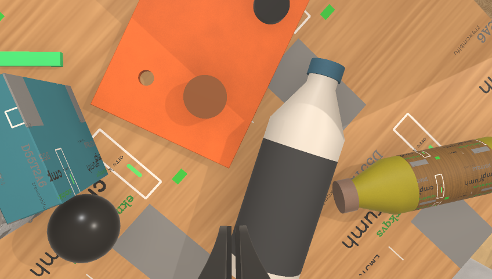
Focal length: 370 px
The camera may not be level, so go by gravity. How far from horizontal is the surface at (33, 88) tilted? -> 90 deg
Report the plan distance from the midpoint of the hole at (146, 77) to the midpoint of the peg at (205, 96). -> 5 cm
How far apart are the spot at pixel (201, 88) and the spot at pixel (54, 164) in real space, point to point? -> 13 cm
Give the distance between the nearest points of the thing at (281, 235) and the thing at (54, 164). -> 12 cm
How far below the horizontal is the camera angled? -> 82 deg
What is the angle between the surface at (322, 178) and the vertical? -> 60 deg
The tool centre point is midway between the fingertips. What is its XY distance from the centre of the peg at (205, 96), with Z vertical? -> 5 cm
